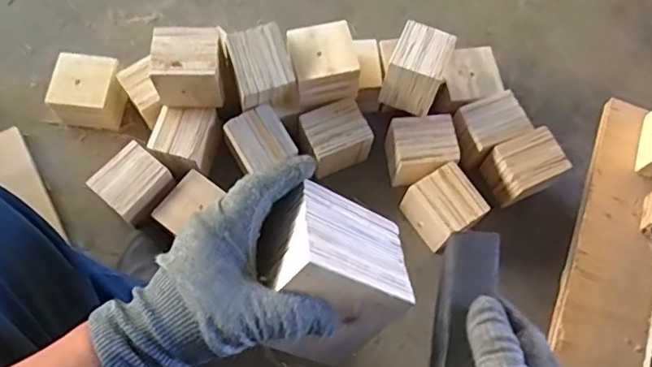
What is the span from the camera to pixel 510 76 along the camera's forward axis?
1.00 metres

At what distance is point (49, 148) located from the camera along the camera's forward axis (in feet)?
3.08

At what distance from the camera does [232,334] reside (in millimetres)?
340

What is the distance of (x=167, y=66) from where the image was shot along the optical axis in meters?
0.78

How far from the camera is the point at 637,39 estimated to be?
1.04 meters

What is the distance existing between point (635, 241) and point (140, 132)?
29.79 inches

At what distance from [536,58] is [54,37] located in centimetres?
87.5

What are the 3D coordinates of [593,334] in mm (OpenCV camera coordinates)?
(323, 183, 680)

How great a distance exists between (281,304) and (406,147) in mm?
535

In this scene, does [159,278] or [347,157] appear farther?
[347,157]

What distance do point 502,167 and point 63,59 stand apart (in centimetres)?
70.8

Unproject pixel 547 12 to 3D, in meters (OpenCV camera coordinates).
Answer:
(0.420, -0.325, 1.066)

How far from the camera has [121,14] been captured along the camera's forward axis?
102.8 cm

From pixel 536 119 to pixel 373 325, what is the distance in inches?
27.57

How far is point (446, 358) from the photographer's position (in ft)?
1.25

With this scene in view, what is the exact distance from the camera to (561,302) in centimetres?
70.0

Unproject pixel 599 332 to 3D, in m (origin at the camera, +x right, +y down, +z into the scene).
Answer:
(0.331, 0.181, 0.680)

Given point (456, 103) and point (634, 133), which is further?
point (456, 103)

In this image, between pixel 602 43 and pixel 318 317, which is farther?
pixel 602 43

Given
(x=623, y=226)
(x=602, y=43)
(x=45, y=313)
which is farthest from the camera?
(x=602, y=43)

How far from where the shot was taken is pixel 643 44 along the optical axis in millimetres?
1033

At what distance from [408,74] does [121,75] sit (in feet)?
1.46

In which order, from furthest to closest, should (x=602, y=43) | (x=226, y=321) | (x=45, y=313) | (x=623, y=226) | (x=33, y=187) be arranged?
(x=602, y=43) > (x=33, y=187) > (x=623, y=226) > (x=45, y=313) > (x=226, y=321)
